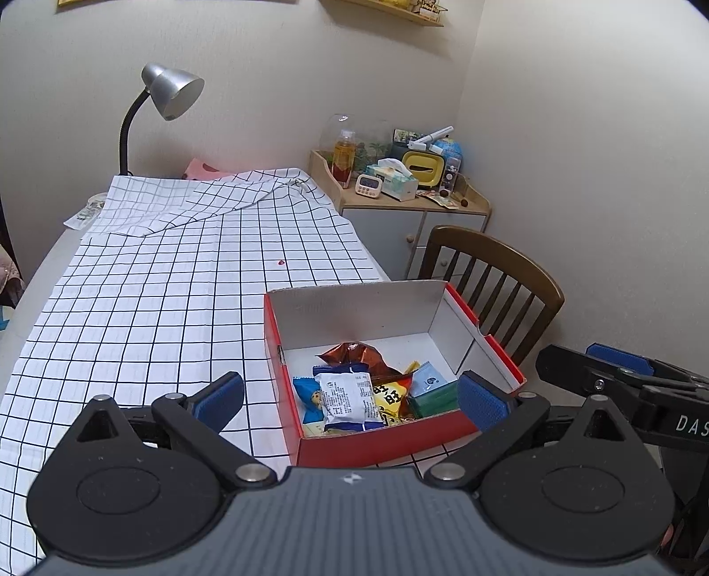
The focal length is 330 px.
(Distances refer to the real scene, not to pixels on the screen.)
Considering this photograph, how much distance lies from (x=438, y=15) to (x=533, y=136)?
0.56m

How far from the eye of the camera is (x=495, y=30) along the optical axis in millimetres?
916

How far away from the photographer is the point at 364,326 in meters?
0.51

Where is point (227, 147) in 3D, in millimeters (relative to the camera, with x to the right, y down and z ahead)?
(-426, -507, 1005)

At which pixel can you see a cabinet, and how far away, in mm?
(399, 213), 1015 mm

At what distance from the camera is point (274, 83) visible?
3.040ft

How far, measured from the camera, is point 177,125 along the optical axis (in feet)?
2.90

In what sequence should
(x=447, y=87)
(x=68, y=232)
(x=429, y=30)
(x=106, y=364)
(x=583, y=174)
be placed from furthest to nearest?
(x=447, y=87) > (x=429, y=30) > (x=583, y=174) > (x=68, y=232) > (x=106, y=364)

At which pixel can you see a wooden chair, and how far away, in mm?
[496, 284], 959 mm

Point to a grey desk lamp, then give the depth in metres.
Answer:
(169,91), 0.600 metres

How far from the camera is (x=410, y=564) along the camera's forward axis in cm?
3.7

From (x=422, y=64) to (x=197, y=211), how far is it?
0.99 meters

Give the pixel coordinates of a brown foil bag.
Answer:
(355, 355)

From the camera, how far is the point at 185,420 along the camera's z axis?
77 mm

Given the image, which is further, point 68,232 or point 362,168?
point 362,168

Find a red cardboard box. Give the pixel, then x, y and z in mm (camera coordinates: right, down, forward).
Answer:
(386, 437), at (34, 140, 306)

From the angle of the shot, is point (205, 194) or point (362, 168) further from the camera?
point (362, 168)

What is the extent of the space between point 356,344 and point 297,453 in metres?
0.19

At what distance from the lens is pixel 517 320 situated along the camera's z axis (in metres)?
0.92

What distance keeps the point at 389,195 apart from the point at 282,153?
16.29 inches

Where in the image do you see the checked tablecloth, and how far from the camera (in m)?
(177, 284), 0.562 m

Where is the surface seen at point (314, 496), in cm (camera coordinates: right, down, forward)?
(-0.7, 3.7, 5.3)

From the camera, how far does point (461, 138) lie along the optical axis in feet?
4.05
